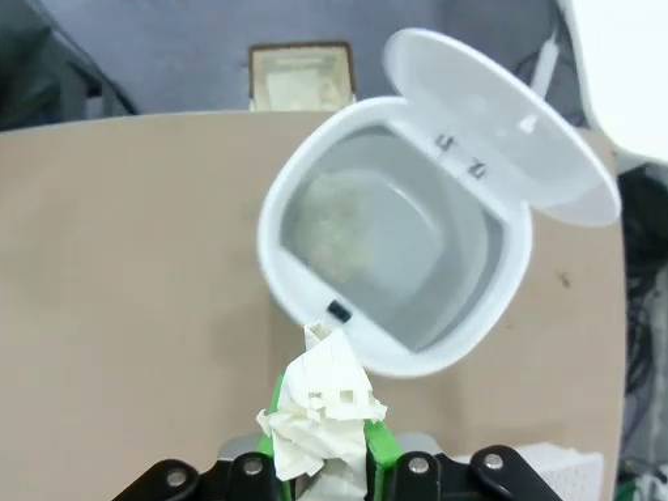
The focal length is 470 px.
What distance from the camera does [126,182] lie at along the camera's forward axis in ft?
1.16

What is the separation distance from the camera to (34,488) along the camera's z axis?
0.32m

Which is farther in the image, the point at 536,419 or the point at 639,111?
the point at 639,111

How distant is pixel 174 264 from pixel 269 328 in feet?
0.29

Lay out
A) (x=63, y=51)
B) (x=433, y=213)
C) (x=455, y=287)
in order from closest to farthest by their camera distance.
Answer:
(x=455, y=287) → (x=433, y=213) → (x=63, y=51)

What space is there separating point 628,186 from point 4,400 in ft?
5.16

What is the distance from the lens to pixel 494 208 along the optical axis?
24.9cm

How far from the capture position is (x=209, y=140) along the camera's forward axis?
0.36 meters

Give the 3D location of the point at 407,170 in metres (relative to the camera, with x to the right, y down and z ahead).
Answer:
(0.048, -0.053, 0.308)

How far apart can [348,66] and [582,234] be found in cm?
92.0

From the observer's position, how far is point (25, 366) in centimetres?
32.9

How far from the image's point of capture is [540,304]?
37.8cm

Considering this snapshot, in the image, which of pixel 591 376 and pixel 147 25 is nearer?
pixel 591 376

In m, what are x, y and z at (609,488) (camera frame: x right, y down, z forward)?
(0.269, 0.227, 0.365)

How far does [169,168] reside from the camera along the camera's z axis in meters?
0.36

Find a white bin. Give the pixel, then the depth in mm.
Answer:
(509, 275), 241 mm

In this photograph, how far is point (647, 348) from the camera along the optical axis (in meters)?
1.31

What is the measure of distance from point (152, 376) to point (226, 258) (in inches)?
4.29

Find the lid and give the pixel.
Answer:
(502,118)
